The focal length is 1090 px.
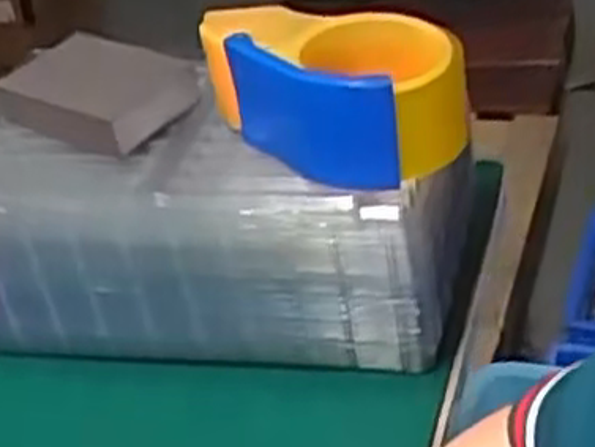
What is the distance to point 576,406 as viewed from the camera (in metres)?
0.35

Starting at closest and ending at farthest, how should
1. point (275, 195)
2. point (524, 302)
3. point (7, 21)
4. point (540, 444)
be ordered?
point (540, 444)
point (275, 195)
point (524, 302)
point (7, 21)

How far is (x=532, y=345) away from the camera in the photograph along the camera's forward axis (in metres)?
1.72

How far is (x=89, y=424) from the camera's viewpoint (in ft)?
1.90

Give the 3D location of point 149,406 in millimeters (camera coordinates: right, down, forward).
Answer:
(-79, 97, 580)

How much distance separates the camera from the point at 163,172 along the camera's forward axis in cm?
56.4

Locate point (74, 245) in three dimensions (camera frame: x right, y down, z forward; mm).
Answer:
(-111, 11, 549)

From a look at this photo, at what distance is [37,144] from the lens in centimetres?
60.8

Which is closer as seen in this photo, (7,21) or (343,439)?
(343,439)

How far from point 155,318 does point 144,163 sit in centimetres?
8.1

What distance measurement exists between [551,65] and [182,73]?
158.1cm

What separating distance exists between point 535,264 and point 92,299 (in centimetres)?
128.7

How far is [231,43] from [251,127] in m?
0.06

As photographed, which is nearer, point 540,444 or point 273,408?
point 540,444

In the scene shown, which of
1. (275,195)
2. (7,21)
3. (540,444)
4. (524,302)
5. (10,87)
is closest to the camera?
(540,444)

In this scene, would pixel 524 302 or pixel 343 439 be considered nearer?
pixel 343 439

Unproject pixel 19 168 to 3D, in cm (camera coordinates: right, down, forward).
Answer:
(-14.9, -3.0, 59.3)

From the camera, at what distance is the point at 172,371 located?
59.1cm

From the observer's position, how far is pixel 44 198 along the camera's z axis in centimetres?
56.0

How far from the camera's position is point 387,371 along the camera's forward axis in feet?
1.85

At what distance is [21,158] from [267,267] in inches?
6.27

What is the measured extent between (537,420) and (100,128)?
0.31 m

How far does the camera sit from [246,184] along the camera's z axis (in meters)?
0.55
